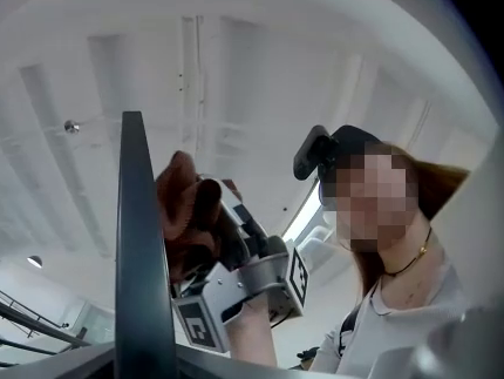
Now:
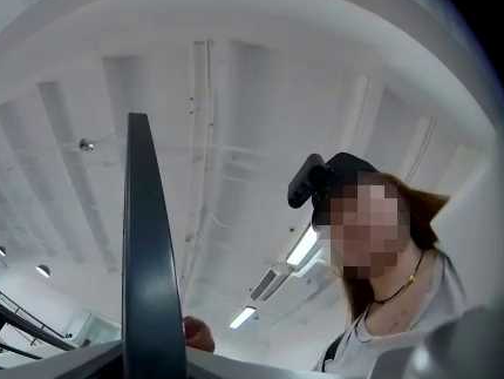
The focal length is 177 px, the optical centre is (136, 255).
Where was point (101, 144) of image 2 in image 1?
[88, 126]
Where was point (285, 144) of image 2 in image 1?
[278, 123]
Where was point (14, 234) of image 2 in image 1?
[3, 225]
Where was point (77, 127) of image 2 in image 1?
[62, 109]
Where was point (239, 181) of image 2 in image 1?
[231, 160]
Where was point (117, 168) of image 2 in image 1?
[105, 150]
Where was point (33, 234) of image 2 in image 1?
[22, 224]
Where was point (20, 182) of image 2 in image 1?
[5, 171]
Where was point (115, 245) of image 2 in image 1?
[106, 231]
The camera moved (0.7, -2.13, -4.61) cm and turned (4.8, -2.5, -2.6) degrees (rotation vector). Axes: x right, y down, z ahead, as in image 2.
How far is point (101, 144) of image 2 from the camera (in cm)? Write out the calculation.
Same point in image 1: (88, 126)
Lens distortion: too large to triangulate
Depth by eye ≈ 274.3 cm
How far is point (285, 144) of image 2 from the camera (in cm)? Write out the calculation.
Same point in image 1: (278, 123)
Lens distortion: too large to triangulate
Depth by eye ≈ 151.9 cm
